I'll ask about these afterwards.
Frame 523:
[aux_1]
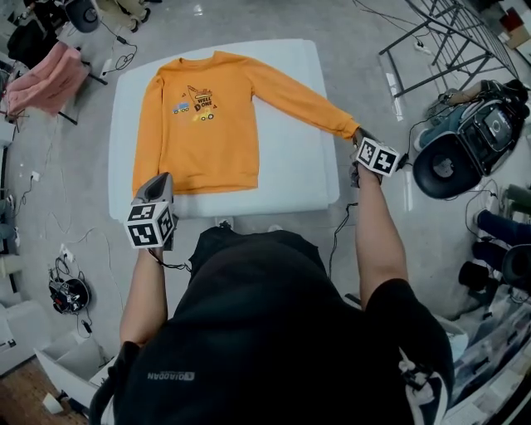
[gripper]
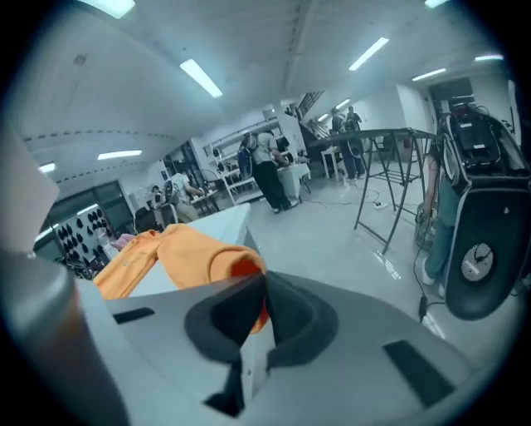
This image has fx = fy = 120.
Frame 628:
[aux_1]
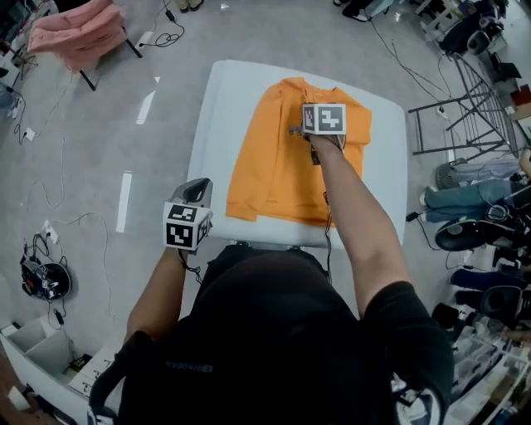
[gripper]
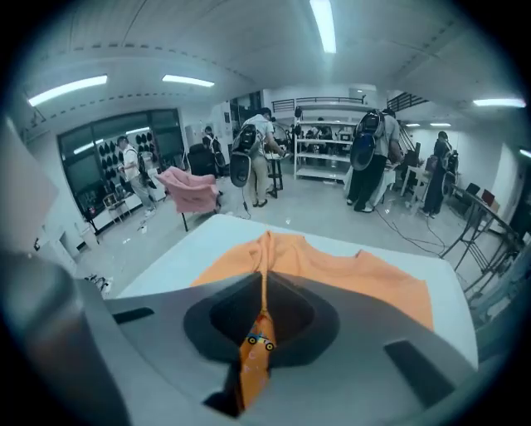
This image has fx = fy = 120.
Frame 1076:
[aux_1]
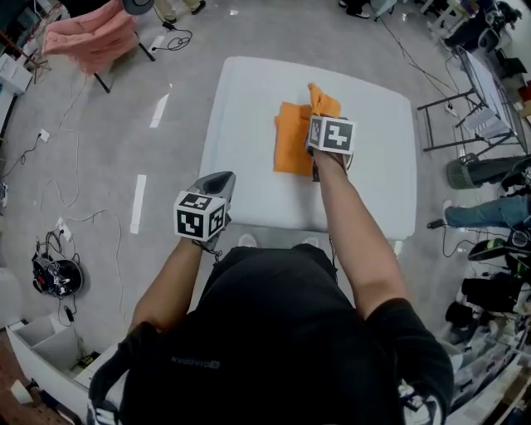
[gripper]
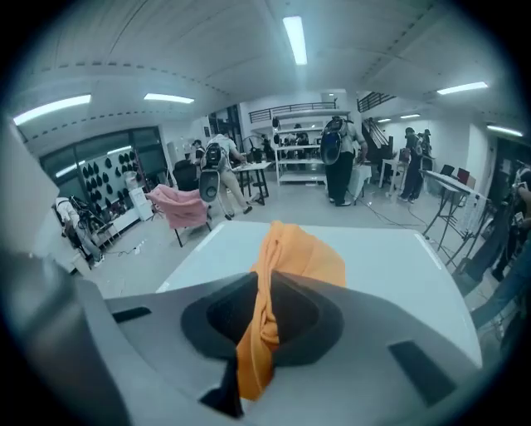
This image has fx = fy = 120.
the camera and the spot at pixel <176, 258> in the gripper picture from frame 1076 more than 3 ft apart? Yes.
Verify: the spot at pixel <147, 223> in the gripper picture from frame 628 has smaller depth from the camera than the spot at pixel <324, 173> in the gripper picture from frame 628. Yes.
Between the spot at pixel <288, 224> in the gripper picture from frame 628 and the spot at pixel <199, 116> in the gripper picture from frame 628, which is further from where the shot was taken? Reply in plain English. From the camera's viewpoint, the farther of the spot at pixel <199, 116> in the gripper picture from frame 628 and the spot at pixel <288, 224> in the gripper picture from frame 628 is the spot at pixel <199, 116> in the gripper picture from frame 628.
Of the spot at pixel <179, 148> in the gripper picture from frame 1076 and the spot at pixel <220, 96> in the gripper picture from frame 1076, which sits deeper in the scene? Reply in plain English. Comparing the spot at pixel <179, 148> in the gripper picture from frame 1076 with the spot at pixel <220, 96> in the gripper picture from frame 1076, the object at greater depth is the spot at pixel <179, 148> in the gripper picture from frame 1076.
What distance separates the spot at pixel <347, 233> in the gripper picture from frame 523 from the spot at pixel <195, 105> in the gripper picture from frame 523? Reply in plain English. The actual distance between the spot at pixel <347, 233> in the gripper picture from frame 523 and the spot at pixel <195, 105> in the gripper picture from frame 523 is close to 12.6 ft.
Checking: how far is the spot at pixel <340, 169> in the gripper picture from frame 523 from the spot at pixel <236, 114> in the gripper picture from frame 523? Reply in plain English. The direct distance between the spot at pixel <340, 169> in the gripper picture from frame 523 and the spot at pixel <236, 114> in the gripper picture from frame 523 works out to 12.0 ft.
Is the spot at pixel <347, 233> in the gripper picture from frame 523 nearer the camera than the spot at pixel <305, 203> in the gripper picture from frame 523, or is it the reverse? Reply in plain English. Out of the spot at pixel <347, 233> in the gripper picture from frame 523 and the spot at pixel <305, 203> in the gripper picture from frame 523, closest to the camera is the spot at pixel <347, 233> in the gripper picture from frame 523.
